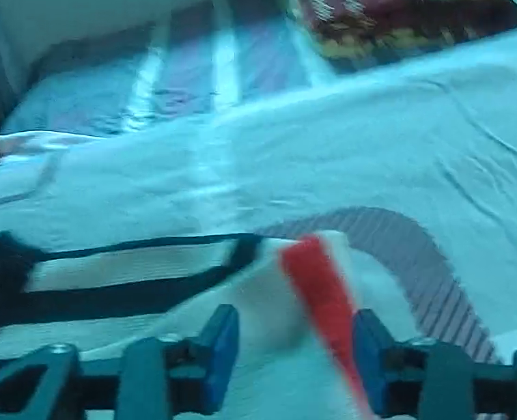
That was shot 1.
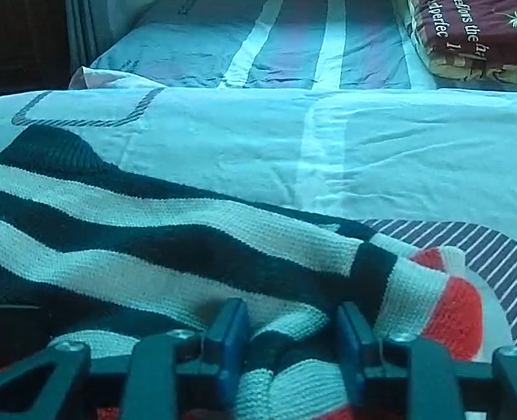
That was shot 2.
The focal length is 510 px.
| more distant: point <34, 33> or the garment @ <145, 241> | Point <34, 33> |
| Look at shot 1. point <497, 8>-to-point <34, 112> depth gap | 21.2 cm |
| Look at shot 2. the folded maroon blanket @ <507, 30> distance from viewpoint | 95.2 cm |
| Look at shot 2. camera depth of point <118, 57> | 120.9 cm |
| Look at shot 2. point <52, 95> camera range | 37.7 cm |
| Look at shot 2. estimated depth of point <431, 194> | 24.4 cm |
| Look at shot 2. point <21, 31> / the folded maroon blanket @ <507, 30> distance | 178.6 cm |
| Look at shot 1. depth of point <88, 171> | 34.5 cm |
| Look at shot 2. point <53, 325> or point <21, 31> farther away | Point <21, 31> |
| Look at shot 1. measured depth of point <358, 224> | 24.7 cm |
